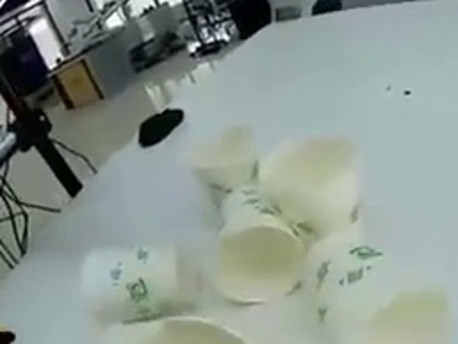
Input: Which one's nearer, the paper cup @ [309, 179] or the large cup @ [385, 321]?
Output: The closer one is the large cup.
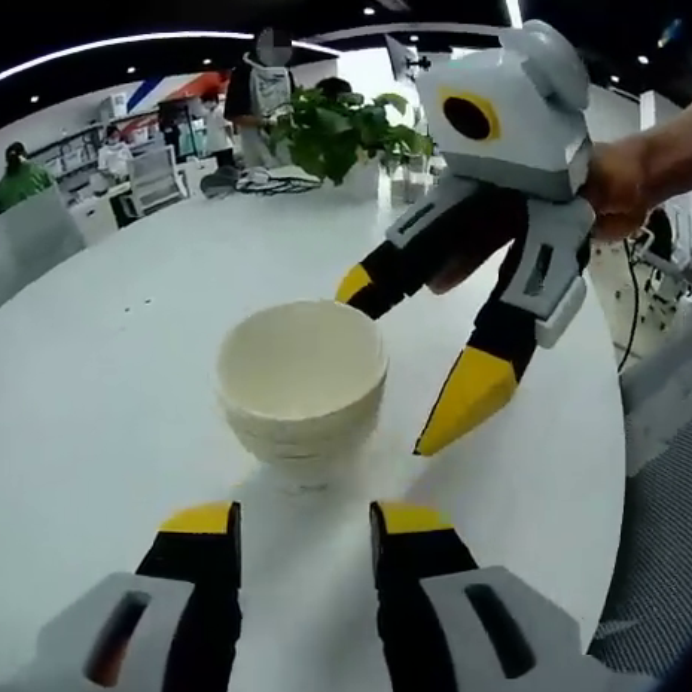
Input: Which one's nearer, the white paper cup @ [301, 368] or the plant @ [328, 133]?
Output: The closer one is the white paper cup.
